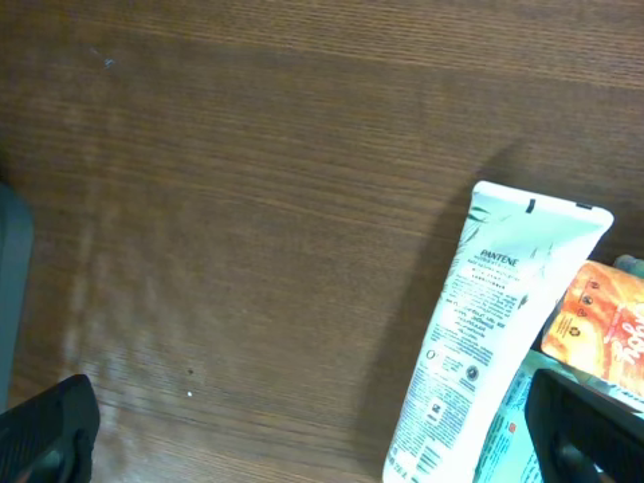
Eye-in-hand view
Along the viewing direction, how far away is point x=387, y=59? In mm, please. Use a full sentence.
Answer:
Point x=387, y=59 has a depth from the camera of 279 millimetres.
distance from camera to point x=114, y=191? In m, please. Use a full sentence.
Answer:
Relative to the camera, point x=114, y=191 sits at a depth of 0.31 metres.
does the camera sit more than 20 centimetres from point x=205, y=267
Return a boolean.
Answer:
True
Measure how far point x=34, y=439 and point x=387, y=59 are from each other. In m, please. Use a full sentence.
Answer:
Point x=387, y=59 lies at a distance from point x=34, y=439 of about 0.27 metres.
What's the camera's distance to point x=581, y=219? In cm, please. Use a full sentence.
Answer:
The z-distance from the camera to point x=581, y=219 is 22 centimetres.
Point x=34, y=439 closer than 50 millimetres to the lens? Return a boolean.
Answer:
False
